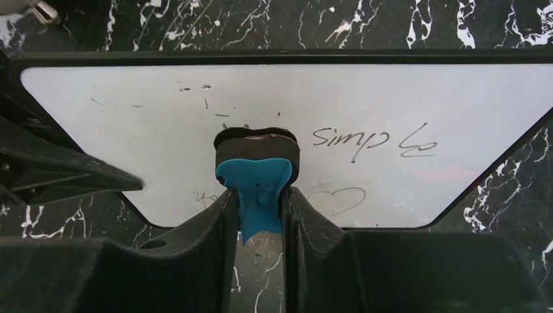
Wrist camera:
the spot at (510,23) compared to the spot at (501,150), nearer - The spot at (501,150).
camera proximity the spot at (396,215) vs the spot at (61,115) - The spot at (61,115).
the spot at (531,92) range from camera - 13.9 centimetres.
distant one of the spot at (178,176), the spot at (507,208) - The spot at (507,208).
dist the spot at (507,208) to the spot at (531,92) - 24.1 centimetres.
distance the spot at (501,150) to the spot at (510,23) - 24.8 centimetres.
